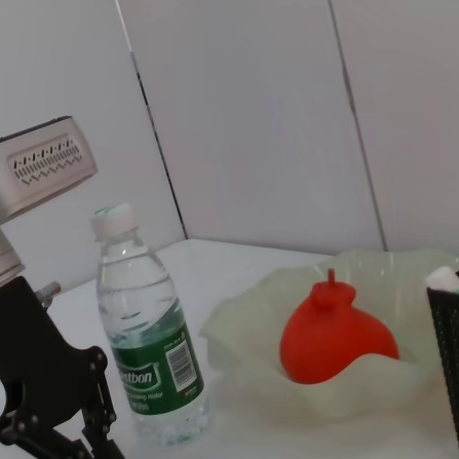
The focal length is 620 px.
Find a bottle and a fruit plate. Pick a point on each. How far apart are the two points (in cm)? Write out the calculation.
Bottle: at (142, 317), depth ≈ 44.6 cm
Fruit plate: at (242, 330), depth ≈ 53.2 cm
Difference in the image plane ≈ 8.8 cm
Depth difference = 53.2 - 44.6 = 8.6 cm
Total distance = √(difference in the image plane² + depth difference²) = √(8.8² + 8.6²) = 12.3 cm
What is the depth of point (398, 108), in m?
0.61
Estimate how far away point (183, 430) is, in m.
0.46
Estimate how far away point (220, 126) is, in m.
0.86
